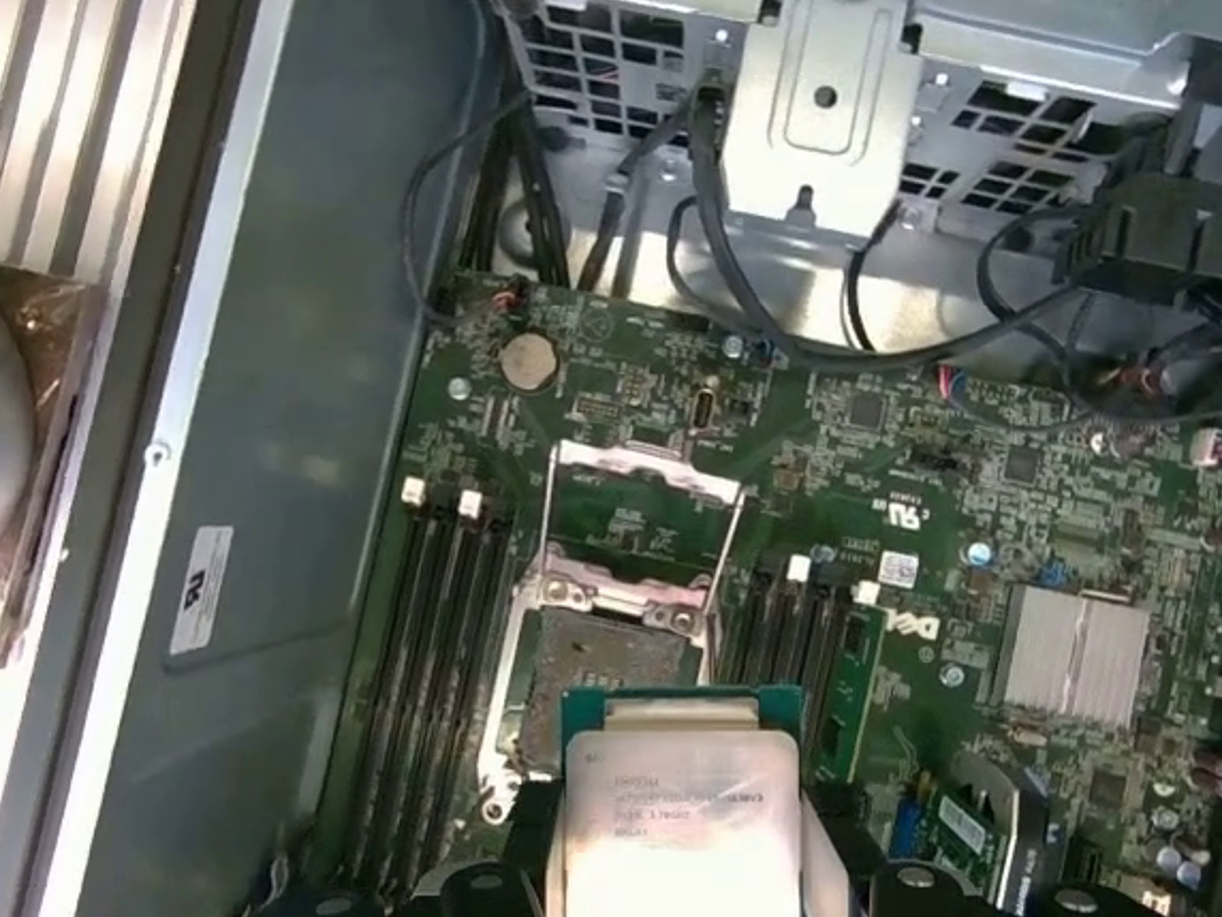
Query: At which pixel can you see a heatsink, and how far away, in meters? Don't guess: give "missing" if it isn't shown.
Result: (x=1075, y=659), 0.290 metres
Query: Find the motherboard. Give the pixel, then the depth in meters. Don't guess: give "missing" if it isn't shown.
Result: (x=917, y=456), 0.303 metres
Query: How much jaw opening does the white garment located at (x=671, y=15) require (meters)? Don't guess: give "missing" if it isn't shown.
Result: missing
